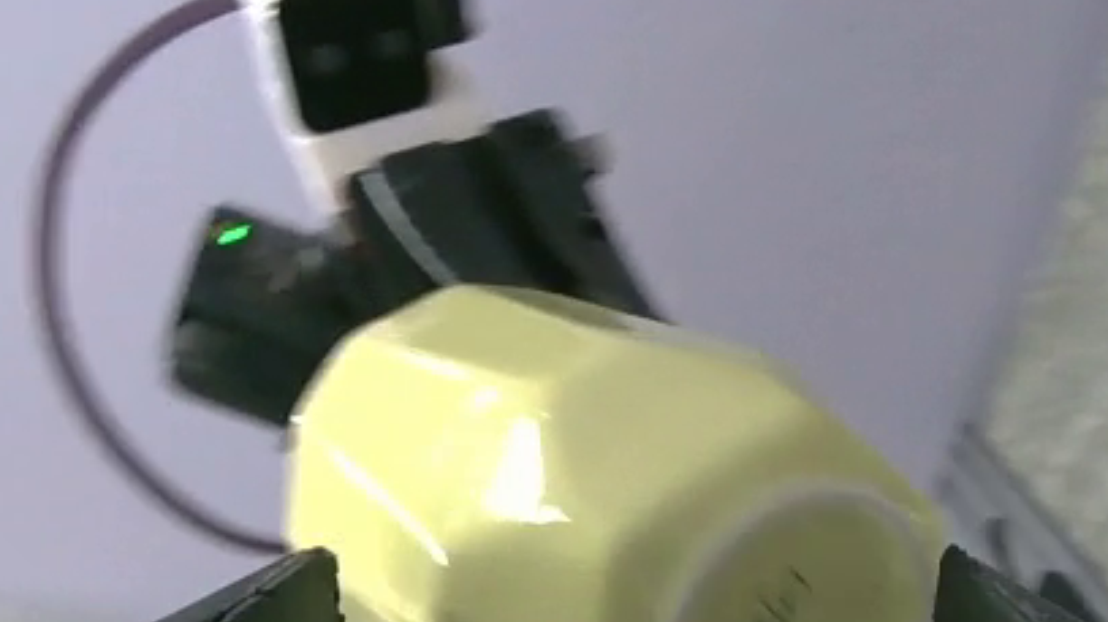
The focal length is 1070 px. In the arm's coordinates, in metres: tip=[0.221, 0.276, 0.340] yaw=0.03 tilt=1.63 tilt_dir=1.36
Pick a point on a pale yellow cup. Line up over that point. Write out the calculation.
Pale yellow cup: pixel (644, 579)
Where the gripper would land: (631, 572)
Error right in the image ≈ 0.015 m
Error up in the image ≈ -0.017 m
Image right, in the arm's axes = (cos(yaw), sin(yaw)) = (cos(0.03), sin(0.03)) = (1.000, 0.030)
Image up, in the arm's axes = (-sin(yaw), cos(yaw)) = (-0.030, 1.000)
Move = error right × image right + error up × image up = 0.015 × (1.000, 0.030) + (-0.017) × (-0.030, 1.000) = (0.016, -0.017) m
Goal = tip + move = (0.221, 0.276) + (0.016, -0.017) = (0.237, 0.259) m
Length of the move = √(0.016² + (-0.017)²) = 0.023 m
Lined up before the move (within 0.02 m)? 0.023 ≥ 0.02, so no
